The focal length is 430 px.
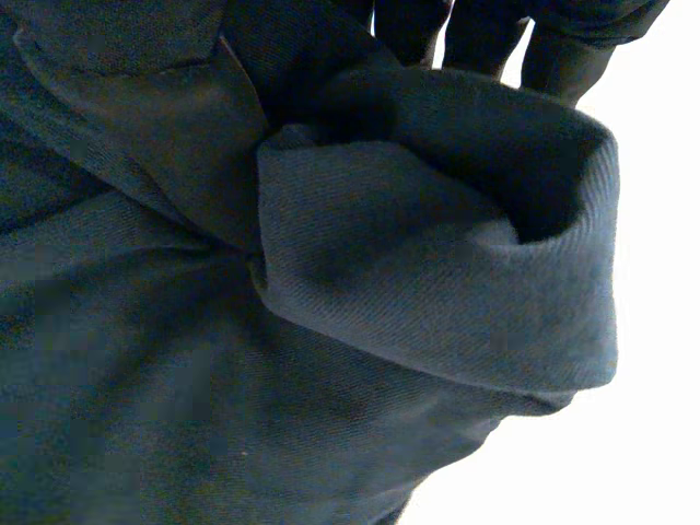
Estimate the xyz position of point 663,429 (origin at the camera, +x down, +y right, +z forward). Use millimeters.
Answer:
(196, 366, 492)

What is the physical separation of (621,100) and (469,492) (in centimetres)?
60.3

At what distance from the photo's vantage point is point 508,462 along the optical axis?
48.8 centimetres

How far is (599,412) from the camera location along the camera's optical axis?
502 millimetres

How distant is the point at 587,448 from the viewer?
48.9cm

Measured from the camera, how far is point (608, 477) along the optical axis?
1.568 feet

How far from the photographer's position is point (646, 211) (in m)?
0.59

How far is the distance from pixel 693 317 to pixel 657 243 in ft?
0.34

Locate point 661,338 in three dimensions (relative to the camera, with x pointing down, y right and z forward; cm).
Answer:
(9.9, 39.0, 52.8)

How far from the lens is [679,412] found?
49.7 centimetres

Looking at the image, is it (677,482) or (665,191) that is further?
(665,191)

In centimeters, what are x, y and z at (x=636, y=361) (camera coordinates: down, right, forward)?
(12.5, 35.3, 52.0)

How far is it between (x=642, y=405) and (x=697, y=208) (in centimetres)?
29.1

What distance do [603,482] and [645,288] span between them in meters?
0.25

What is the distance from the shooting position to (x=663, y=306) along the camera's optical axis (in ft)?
1.78

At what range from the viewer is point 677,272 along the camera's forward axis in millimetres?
557

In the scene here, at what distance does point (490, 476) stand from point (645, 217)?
15.98 inches

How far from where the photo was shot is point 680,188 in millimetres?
600

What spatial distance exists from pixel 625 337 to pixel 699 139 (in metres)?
0.34
